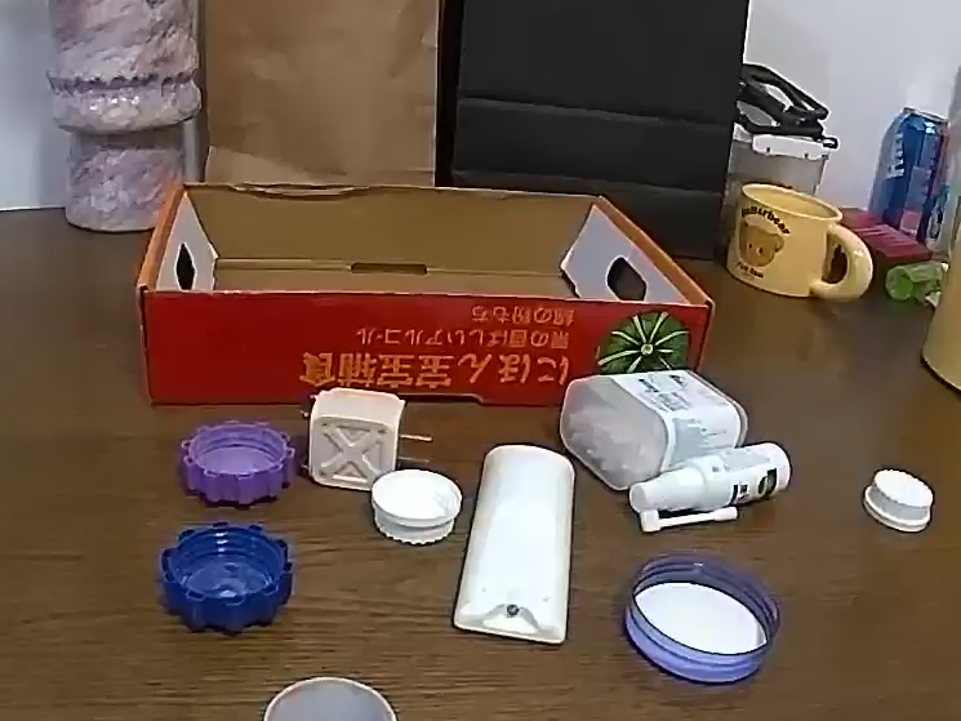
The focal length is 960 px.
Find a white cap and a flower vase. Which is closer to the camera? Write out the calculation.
White cap: pixel (416, 508), depth ~ 44.0 cm
Flower vase: pixel (121, 66), depth ~ 70.9 cm
Comparison: 44.0 < 70.9
Answer: white cap
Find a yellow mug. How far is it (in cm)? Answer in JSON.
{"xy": [788, 241], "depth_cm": 74.6}
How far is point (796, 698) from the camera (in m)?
0.37
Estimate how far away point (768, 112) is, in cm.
77.6
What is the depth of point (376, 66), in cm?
77.6
